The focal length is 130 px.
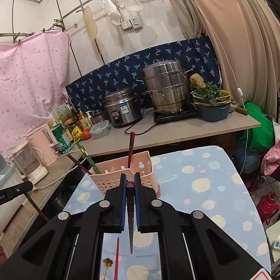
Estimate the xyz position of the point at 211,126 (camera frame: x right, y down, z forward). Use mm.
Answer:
(375, -73, 631)

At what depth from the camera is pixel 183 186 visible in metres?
0.40

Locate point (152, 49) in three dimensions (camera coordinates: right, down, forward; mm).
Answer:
(116, -742, 906)

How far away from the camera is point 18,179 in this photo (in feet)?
1.33

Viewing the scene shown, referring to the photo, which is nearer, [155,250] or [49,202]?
[155,250]

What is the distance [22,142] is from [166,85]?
3.295 ft

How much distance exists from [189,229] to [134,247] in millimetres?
304

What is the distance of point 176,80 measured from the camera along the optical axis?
69.6cm

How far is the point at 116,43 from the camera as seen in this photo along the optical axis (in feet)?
3.29

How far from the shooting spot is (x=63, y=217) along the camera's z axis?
0.184 ft

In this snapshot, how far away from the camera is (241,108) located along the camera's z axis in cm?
64.7

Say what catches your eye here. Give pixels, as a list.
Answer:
- plastered wall [151,19]

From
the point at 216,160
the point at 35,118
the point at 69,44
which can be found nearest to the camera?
the point at 216,160

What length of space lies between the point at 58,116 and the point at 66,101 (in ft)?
0.85

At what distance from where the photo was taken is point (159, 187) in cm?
43.1

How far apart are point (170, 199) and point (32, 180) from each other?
0.71 metres

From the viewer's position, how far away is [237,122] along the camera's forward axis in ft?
1.91

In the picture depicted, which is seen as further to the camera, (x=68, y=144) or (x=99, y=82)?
(x=99, y=82)
